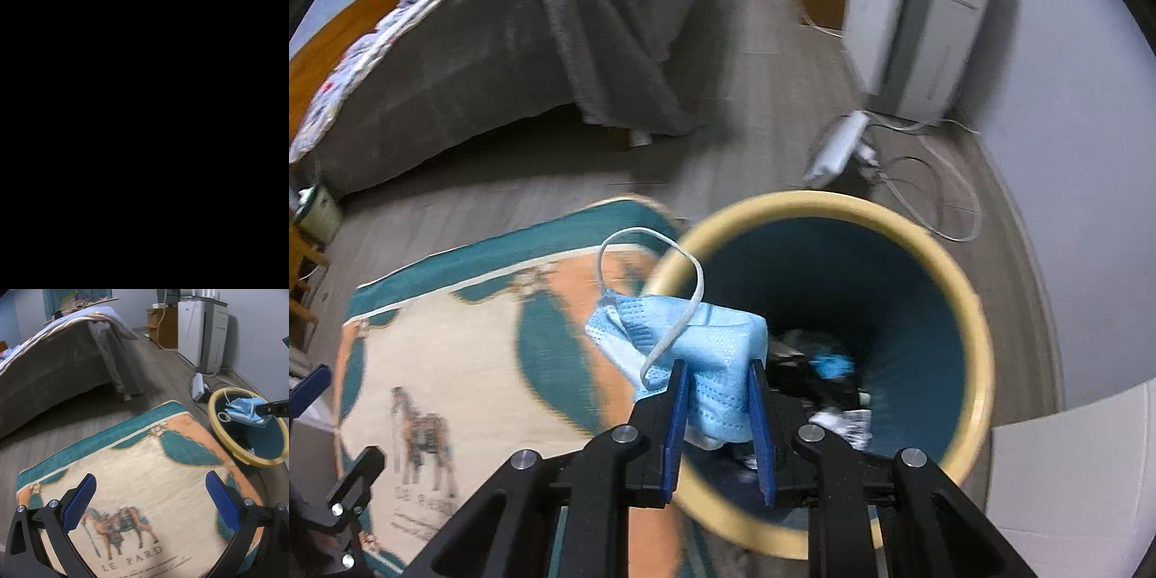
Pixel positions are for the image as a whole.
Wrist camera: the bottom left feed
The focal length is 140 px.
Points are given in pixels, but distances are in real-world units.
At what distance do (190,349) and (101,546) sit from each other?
3.788ft

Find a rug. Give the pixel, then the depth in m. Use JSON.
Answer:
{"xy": [142, 458], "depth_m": 0.261}

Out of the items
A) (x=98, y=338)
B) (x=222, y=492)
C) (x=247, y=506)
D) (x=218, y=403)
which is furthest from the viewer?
(x=98, y=338)

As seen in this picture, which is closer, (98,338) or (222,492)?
(222,492)

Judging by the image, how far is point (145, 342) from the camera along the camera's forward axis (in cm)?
153.6

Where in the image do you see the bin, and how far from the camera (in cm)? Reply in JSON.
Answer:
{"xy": [220, 433], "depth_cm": 24.0}

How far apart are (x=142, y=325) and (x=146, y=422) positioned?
9.989 ft

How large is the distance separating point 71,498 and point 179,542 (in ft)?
0.61

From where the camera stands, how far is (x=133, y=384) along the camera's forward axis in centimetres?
68.8

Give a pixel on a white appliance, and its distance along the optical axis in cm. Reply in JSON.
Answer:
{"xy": [202, 333], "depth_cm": 65.6}

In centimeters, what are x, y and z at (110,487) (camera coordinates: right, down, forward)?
(-6.4, 9.8, 23.3)

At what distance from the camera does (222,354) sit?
0.78m

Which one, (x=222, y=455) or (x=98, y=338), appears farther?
(x=98, y=338)

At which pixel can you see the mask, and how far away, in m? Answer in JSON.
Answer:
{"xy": [244, 410], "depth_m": 0.188}

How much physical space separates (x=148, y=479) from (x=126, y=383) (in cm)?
53.9

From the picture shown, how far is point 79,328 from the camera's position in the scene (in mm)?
409

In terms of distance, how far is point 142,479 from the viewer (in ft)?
0.78

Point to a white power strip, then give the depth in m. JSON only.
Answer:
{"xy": [197, 386], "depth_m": 0.699}

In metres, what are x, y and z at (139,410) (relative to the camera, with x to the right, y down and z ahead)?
(-0.028, -0.118, 0.691)

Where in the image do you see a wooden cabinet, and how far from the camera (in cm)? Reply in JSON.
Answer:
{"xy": [162, 327], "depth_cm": 108.9}

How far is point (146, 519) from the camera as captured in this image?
193mm

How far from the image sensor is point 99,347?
45.0 centimetres

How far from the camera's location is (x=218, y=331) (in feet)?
2.07
